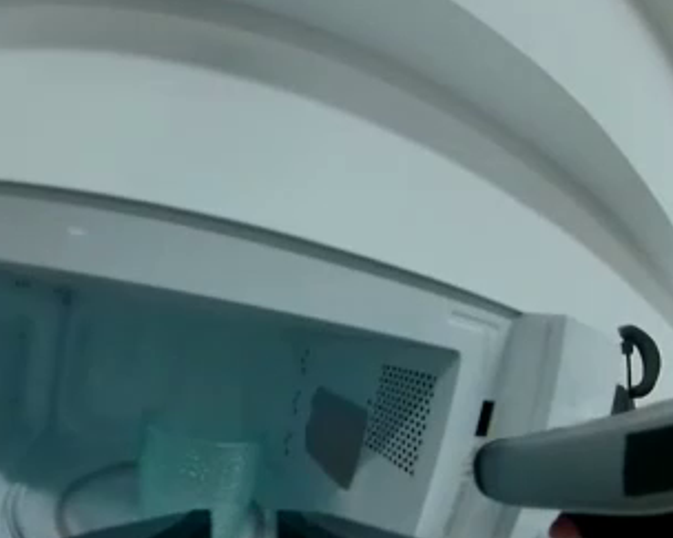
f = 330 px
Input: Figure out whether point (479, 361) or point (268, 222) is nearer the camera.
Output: Point (479, 361) is closer to the camera.
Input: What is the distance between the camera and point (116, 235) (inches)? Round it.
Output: 4 inches or so.
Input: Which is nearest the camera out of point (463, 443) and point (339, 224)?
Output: Point (463, 443) is closer to the camera.
